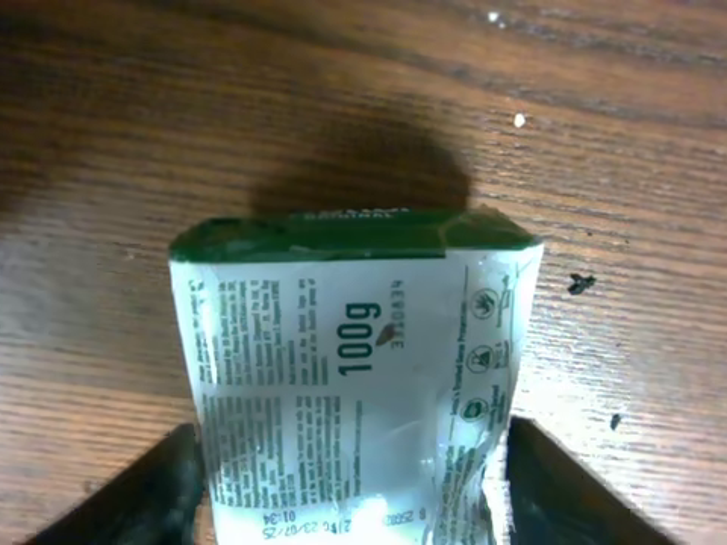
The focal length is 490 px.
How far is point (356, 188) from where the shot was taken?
0.096 meters

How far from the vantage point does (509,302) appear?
0.228ft

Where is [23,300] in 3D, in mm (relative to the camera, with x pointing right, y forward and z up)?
(-70, 96, -6)

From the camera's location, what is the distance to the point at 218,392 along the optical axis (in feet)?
0.232

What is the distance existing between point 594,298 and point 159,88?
9.7 centimetres

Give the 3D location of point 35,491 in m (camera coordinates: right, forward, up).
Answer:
(-0.077, 0.110, -0.052)

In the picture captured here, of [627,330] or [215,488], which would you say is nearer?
[215,488]

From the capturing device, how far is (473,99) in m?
0.093

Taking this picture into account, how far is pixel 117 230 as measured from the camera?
9.4 cm

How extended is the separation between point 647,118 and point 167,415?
11.7 cm

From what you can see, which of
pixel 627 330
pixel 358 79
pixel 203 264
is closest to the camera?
pixel 203 264

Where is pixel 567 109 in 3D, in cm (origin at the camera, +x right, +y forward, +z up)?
(3.9, 9.5, 3.1)

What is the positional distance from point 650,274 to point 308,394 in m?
0.080

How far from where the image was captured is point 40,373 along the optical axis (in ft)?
0.333

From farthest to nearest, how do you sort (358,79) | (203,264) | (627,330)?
(627,330) > (358,79) > (203,264)

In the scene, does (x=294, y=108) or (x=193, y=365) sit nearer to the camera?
(x=193, y=365)

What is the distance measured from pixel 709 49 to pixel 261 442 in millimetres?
107

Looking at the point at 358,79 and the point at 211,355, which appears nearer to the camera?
the point at 211,355

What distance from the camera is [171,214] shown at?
0.309ft

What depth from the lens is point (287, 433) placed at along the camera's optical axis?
7.3 cm

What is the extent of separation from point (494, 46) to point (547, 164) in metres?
0.025

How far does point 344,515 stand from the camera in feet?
0.258

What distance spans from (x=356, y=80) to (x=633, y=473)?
0.113m
